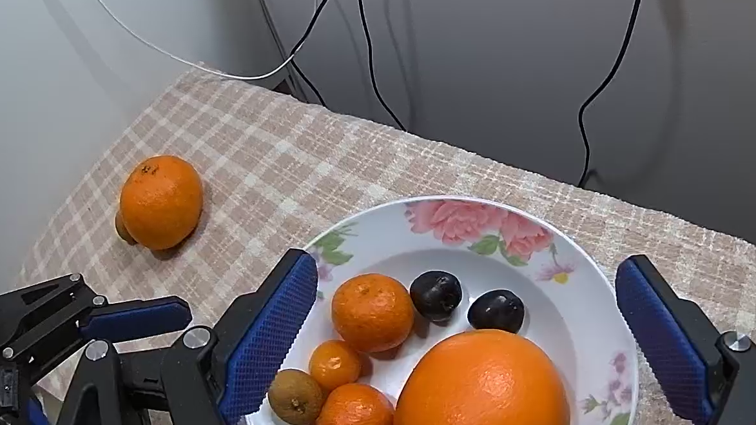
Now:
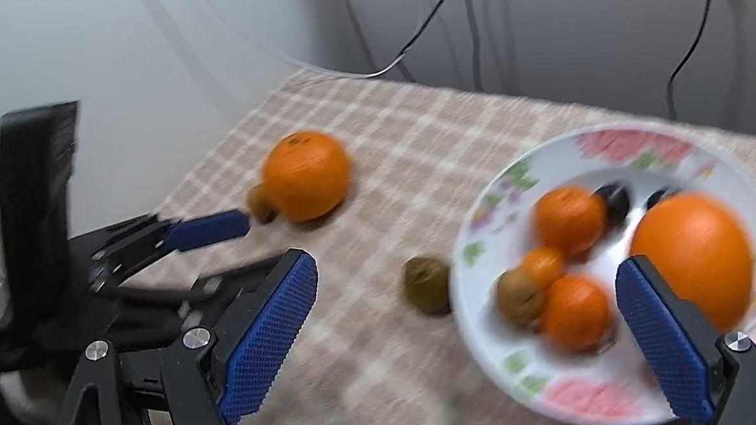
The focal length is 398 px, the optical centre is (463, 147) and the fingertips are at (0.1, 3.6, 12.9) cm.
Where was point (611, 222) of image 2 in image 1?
[430, 319]
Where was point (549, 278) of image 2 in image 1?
[332, 382]
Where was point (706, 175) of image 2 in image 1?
[561, 280]
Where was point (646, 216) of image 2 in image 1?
[435, 350]
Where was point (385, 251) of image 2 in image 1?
[218, 296]
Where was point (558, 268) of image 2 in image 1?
[346, 372]
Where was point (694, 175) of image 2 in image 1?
[546, 276]
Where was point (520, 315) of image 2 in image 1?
[291, 418]
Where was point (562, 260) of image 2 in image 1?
[353, 362]
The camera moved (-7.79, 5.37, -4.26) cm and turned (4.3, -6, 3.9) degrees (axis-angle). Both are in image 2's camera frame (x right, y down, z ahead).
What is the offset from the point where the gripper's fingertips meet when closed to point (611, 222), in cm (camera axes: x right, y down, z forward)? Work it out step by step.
Same point in image 1: (430, 319)
Lens distortion: small
With the camera's turn undone = (430, 319) rotated by (-4.3, 6, -3.9) degrees = (485, 356)
Shift in y = 356 - 222 = 134 px
Pixels from centre = 356 - 147 = 209 px
Depth = (focal length * move down - pixels from centre * move ahead) / shift = (398 * 5.37 - 209 * (-4.26)) / 134 = (2137.26 - (-890.34)) / 134 = 3027.6 / 134 = 22.6 cm
Right of the camera: about 9.0 cm
Down from the camera: about 4.6 cm
From the fingertips = (right, down, depth) - fingertips = (9.0, 4.6, 22.6) - (0.1, 3.6, 12.9) = (8.9, 1.0, 9.7) cm
Between the fingers? no
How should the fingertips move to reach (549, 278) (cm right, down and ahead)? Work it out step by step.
Same point in image 1: (332, 382)
Lens distortion: too large to triangulate
Depth: about 18.9 cm
Right of the camera: about 4.3 cm
Down from the camera: about 6.6 cm
From the fingertips = (right, down, depth) - fingertips = (4.3, 6.6, 18.9) - (0.1, 3.6, 12.9) = (4.2, 3.0, 6.0) cm
Between the fingers? no
